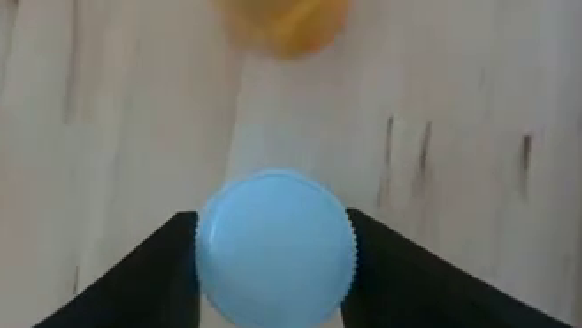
How far off is point (75,199) from point (292,71)? Give it in centimeters. Roughly is fine. Just the number. -> 7
How far off is point (446,307) from point (89,208)? Give it in centimeters. Roughly is fine. Just the number. -> 12
How far off is point (225,249) from point (524,201)? Give it in centimeters. Roughly is fine. Just the number. -> 10
How much farther away does point (89,208) sit than point (446,307)? Give it in centimeters. Roughly is fine. Just the number. -> 9
In terms of distance to the camera, which is greater: point (225,249) or point (524,201)? -> point (524,201)
Estimate the camera's range to point (292,71). Give it in centimeters. Roughly is fine. Just the number. -> 17
